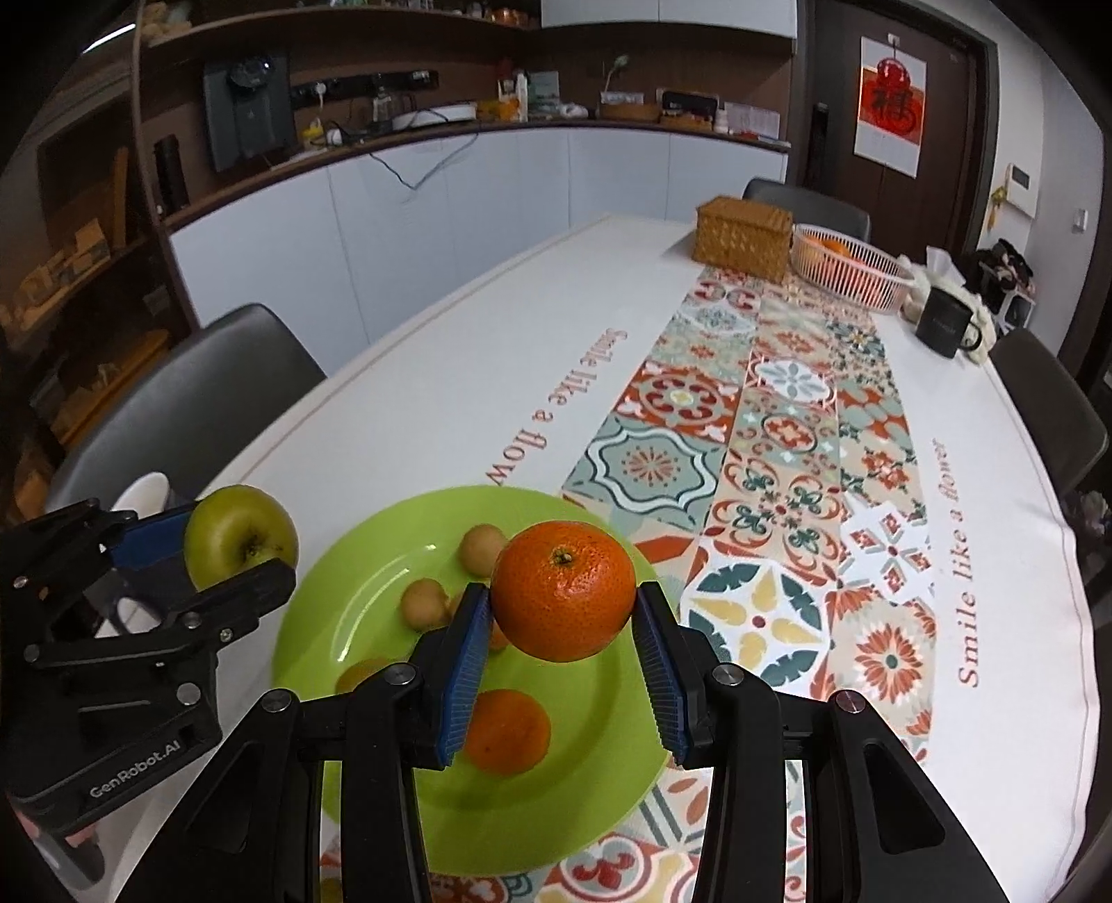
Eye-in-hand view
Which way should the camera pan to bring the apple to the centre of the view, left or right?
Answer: Left.
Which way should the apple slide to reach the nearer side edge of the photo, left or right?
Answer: Left.
